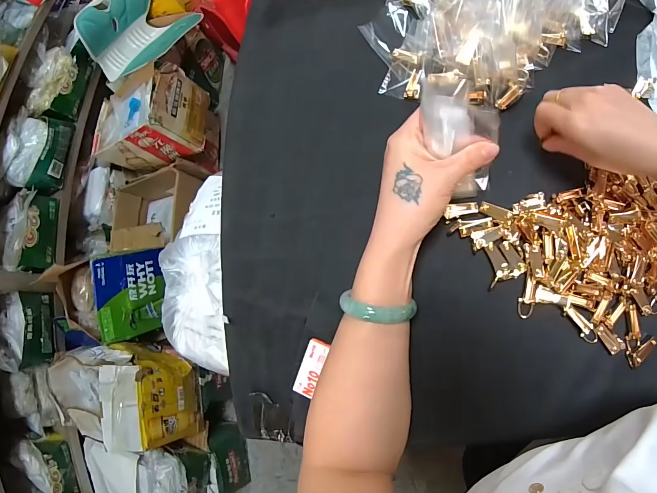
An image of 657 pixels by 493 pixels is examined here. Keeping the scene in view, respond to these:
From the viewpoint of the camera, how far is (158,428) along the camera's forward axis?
808 millimetres

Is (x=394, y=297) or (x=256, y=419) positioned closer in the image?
(x=394, y=297)

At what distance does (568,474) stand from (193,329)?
424 mm

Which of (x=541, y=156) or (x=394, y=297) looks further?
(x=541, y=156)

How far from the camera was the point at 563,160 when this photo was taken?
0.318 metres

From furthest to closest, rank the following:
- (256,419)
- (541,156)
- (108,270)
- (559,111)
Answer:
(108,270) > (256,419) > (541,156) > (559,111)

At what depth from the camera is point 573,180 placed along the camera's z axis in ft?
1.021

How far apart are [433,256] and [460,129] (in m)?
0.114

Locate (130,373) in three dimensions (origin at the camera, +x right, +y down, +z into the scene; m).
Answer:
(-0.481, 0.267, 0.780)

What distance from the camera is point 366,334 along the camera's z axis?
10.97 inches

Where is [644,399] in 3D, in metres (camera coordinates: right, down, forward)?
(0.270, 0.128, 0.229)

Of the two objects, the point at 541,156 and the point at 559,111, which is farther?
the point at 541,156

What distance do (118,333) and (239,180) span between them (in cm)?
72.8

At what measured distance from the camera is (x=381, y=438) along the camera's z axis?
0.260m

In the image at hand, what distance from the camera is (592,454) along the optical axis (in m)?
0.170

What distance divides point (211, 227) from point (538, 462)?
0.415 metres

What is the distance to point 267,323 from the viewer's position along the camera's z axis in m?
0.367

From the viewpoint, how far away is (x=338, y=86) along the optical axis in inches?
14.83

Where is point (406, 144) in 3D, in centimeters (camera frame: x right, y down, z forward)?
(5.5, -7.7, 27.4)

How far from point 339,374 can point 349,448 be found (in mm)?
57

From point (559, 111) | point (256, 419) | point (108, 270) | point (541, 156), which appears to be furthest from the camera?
point (108, 270)

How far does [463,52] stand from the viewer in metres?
0.335

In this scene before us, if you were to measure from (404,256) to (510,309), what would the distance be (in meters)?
0.106
